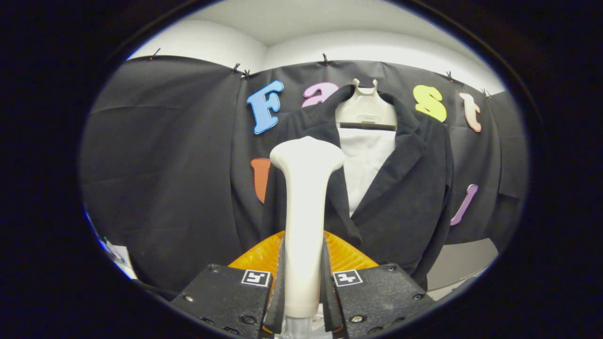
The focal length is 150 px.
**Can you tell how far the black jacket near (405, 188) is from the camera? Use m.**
0.232 metres

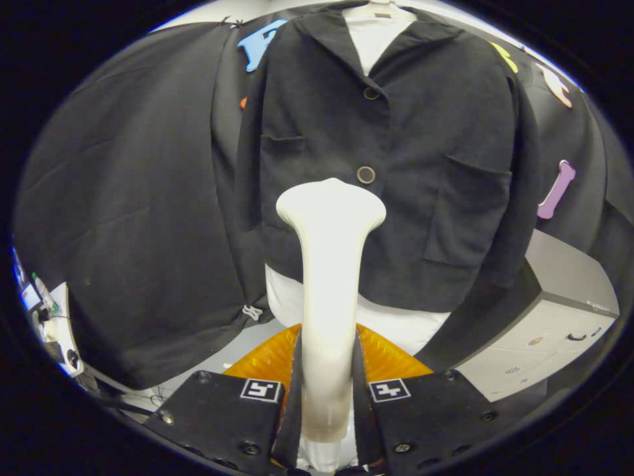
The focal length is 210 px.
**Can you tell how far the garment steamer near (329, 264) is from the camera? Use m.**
0.131 metres

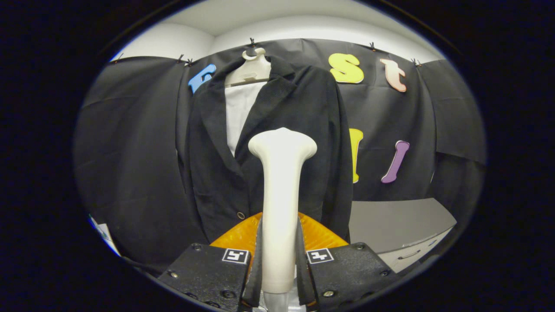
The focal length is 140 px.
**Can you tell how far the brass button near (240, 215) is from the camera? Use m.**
0.297 metres

